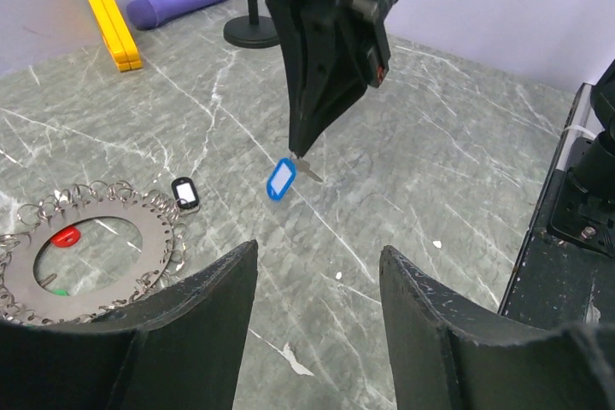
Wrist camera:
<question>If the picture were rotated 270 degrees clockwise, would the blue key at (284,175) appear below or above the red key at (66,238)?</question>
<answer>above</answer>
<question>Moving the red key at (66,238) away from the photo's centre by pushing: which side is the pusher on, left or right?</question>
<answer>right</answer>
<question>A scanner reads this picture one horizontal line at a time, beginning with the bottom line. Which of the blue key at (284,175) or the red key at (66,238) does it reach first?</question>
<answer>the red key</answer>
